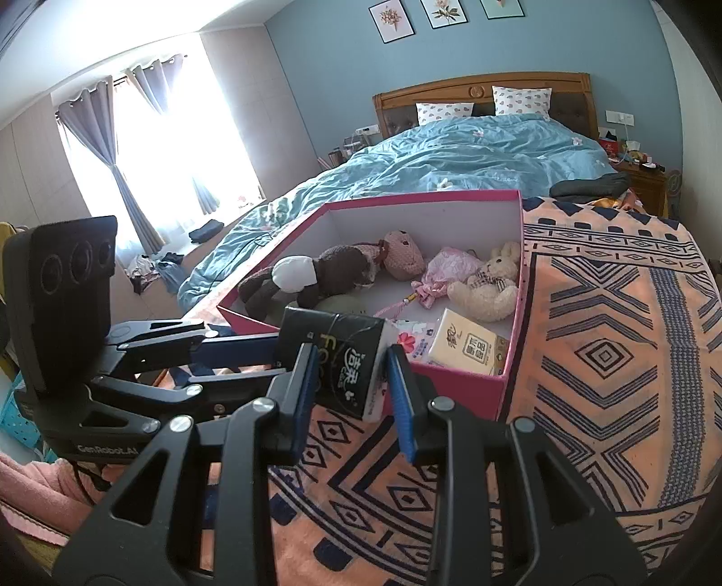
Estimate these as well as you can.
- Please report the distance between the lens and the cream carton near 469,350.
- 8.2 in
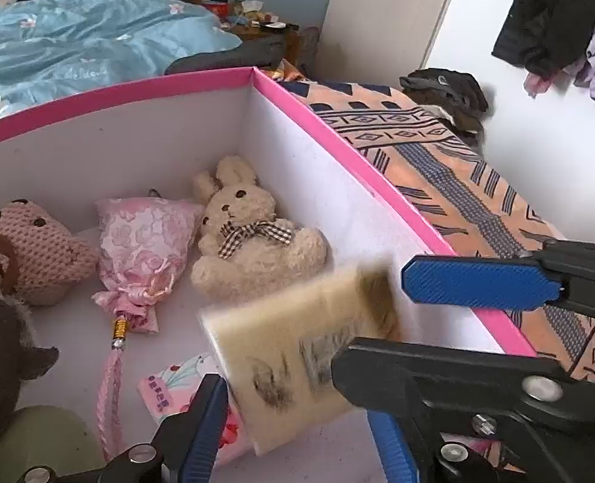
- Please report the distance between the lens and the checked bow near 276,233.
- 8.6 in
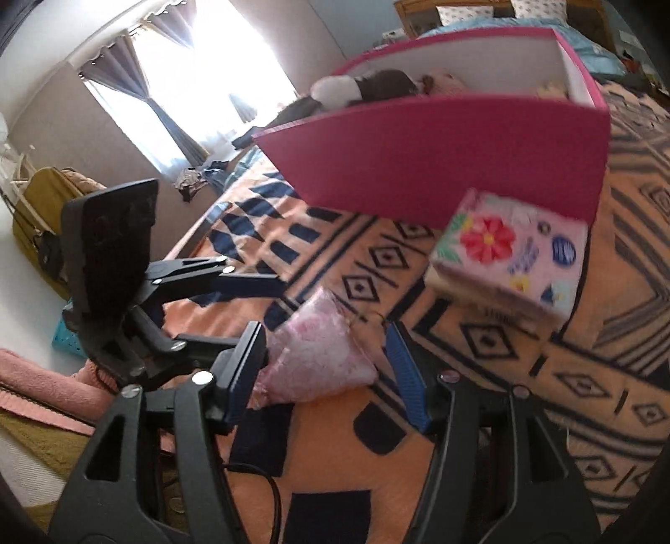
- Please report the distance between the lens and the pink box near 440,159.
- 4.9 in
